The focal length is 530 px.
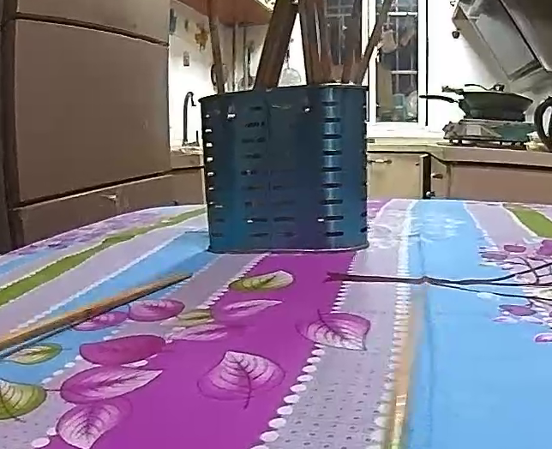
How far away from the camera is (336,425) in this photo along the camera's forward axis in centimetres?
16.2

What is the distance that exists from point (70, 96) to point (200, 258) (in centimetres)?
70.8

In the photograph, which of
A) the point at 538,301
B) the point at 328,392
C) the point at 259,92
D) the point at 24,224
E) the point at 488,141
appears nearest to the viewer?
the point at 328,392

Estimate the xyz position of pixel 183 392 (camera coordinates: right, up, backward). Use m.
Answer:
(-0.037, -0.063, -0.197)

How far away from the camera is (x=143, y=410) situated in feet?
0.599

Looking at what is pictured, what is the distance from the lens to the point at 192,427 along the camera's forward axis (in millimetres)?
168

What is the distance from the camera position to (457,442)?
0.469ft

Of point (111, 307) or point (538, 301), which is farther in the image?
point (111, 307)

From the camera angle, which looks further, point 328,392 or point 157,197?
point 157,197

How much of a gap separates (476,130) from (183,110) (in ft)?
4.913

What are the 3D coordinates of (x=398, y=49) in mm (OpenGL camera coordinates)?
(785, 1243, -3476)

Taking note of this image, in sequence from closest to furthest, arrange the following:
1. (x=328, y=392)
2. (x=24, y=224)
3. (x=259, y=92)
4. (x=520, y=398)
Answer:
(x=520, y=398) < (x=328, y=392) < (x=259, y=92) < (x=24, y=224)

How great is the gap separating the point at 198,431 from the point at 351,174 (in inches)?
12.06

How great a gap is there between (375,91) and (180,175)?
84.70 inches

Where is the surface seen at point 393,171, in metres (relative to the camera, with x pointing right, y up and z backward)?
(0.661, 0.313, -2.999)

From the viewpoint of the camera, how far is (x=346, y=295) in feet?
1.011

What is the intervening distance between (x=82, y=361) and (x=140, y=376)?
4.3cm

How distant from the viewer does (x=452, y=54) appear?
3267mm

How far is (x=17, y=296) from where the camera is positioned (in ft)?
1.244

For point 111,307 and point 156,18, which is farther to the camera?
point 156,18

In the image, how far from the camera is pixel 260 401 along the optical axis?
183 millimetres

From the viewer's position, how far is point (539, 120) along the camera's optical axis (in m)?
1.630

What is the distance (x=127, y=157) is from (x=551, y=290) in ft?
3.455
